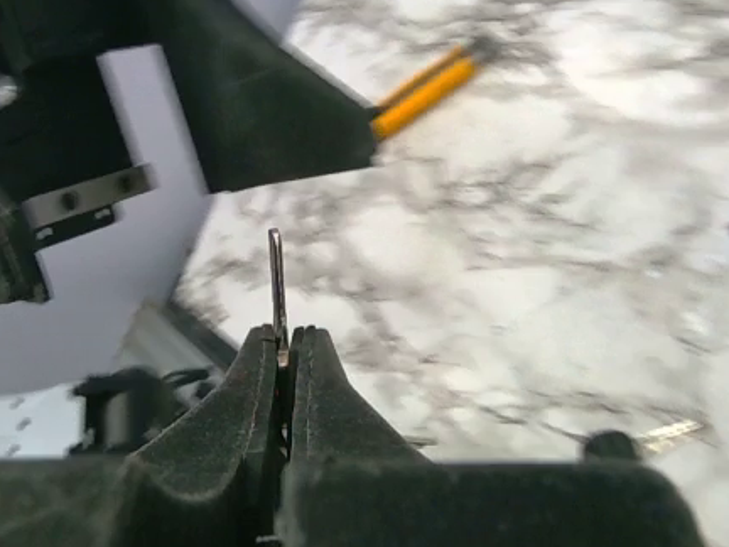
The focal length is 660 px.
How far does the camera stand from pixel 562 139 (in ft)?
1.405

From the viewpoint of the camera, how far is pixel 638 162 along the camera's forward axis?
38.7 centimetres

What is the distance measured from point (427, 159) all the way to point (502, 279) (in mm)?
127

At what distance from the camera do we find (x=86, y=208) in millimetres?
191

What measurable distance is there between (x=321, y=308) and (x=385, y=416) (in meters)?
0.119

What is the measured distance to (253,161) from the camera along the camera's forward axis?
18.2cm

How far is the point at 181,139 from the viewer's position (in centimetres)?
73.4

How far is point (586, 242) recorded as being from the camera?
1.296 feet

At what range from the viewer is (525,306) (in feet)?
1.348

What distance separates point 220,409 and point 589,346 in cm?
31.4

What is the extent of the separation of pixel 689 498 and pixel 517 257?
40.2 cm

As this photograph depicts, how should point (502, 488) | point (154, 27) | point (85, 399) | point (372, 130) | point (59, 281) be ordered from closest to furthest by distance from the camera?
point (502, 488) < point (372, 130) < point (154, 27) < point (85, 399) < point (59, 281)

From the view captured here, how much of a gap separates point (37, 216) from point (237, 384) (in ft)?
0.338

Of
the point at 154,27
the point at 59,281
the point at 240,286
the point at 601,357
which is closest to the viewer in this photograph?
the point at 154,27

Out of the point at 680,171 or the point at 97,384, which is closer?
the point at 680,171

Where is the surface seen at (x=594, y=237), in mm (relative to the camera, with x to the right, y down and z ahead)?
(134, -21, 393)

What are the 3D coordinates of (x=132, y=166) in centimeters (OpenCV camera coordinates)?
(-7.5, -3.5, 21.0)

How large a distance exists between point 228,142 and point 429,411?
29.3 centimetres

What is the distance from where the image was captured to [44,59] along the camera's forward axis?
178mm

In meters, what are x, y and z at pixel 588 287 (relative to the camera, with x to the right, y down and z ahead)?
(0.127, 0.008, 0.386)

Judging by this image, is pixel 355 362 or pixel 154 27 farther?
pixel 355 362

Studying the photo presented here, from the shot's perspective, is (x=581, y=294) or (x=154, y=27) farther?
(x=581, y=294)

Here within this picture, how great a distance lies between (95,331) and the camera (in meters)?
0.744
